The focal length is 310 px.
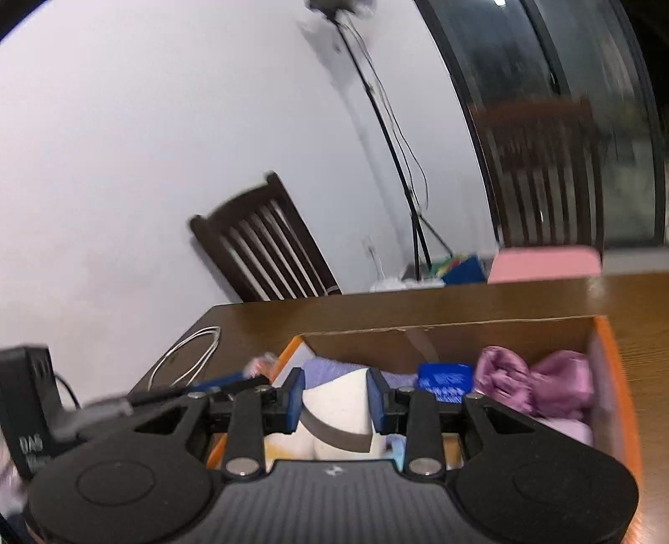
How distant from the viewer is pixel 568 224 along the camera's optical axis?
0.86 metres

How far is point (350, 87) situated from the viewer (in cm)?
140.7

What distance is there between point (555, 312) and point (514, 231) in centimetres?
74.2

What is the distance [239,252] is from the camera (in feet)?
2.76

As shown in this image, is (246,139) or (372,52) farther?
(372,52)

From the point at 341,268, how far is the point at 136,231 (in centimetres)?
90.2

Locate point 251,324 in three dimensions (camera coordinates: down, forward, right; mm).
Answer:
(46, 624, -175)

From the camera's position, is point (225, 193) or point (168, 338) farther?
point (225, 193)

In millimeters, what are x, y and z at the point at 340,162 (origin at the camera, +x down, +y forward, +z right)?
(-692, 1427, 19)

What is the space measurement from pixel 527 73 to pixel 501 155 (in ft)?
2.92

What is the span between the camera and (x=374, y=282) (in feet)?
5.29

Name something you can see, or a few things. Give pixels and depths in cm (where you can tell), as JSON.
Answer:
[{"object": "purple satin cloth", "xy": [535, 385], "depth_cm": 21.3}, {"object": "lavender cloth", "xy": [330, 366], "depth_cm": 33.0}, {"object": "blue packet", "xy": [445, 379], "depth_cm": 28.4}, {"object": "grey band", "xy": [351, 439]}, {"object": "box", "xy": [602, 335], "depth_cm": 18.6}]

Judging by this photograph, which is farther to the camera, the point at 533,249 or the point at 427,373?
the point at 533,249

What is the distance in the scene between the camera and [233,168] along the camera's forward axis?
2.946 ft

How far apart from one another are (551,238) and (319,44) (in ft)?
5.00

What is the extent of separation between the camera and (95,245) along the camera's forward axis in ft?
1.79

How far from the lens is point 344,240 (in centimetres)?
141.5

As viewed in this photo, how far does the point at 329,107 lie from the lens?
1370mm
